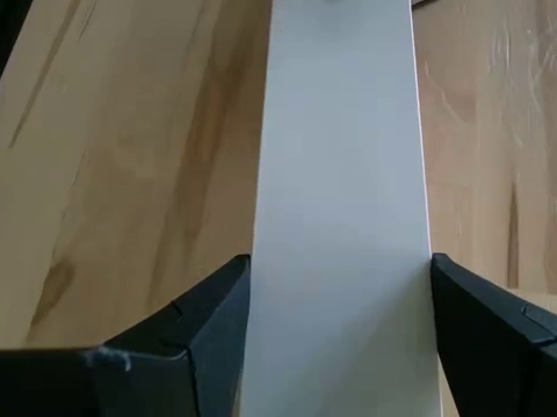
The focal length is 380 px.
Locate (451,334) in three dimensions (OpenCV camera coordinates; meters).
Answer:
(0.039, 0.028, 0.082)

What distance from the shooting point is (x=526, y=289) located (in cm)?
15.0

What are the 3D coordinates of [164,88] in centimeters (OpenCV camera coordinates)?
(-5.4, -5.7, 18.3)

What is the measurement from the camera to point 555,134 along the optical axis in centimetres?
16.7

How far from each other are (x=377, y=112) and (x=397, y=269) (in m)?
0.04

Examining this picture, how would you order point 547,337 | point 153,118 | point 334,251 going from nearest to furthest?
point 547,337 → point 334,251 → point 153,118

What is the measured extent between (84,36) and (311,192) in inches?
6.41

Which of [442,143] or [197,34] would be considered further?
[197,34]

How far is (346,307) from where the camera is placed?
0.09 metres

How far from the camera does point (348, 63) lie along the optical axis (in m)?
0.11

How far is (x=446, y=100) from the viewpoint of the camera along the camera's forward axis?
0.571ft

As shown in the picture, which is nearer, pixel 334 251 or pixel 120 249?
pixel 334 251

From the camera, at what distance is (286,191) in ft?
0.33

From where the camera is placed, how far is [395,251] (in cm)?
9.2

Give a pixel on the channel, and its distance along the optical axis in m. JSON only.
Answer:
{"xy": [338, 139], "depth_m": 0.102}

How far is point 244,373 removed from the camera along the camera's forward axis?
85 millimetres

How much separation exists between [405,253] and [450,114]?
0.359 feet

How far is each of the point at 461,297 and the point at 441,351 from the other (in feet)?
0.06
